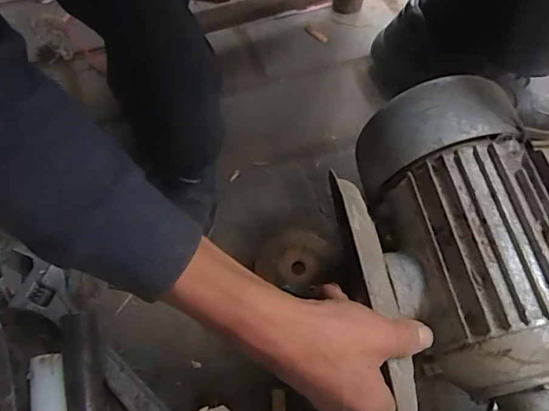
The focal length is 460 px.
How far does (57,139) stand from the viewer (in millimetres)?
237

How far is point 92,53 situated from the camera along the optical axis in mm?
657

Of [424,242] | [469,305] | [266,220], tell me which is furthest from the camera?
[266,220]

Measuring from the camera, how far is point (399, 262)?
0.397 m

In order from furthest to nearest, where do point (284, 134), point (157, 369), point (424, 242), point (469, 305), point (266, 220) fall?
point (284, 134)
point (266, 220)
point (157, 369)
point (424, 242)
point (469, 305)

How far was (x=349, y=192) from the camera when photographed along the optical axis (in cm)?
38.6

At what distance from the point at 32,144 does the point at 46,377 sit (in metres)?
0.298

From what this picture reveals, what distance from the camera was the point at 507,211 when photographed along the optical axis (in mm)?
369

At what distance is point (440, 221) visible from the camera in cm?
38.4

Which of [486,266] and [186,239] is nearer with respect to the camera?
[186,239]

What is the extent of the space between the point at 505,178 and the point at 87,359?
0.408 metres

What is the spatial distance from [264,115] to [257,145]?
5.2 centimetres

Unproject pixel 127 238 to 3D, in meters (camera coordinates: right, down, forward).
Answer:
(-0.076, 0.018, 0.238)

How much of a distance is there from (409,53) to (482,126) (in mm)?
300

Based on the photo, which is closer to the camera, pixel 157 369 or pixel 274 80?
pixel 157 369

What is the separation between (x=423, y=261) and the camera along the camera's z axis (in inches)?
15.39

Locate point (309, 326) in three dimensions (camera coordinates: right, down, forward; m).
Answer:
(0.020, 0.070, 0.264)

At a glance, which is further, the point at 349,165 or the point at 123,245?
the point at 349,165

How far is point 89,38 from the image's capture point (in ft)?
2.302

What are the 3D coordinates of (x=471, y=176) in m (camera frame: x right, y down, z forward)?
(0.162, -0.023, 0.386)

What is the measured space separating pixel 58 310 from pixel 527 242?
0.451 meters

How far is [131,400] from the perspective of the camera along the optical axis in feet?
1.457

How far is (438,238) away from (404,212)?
4.8 cm
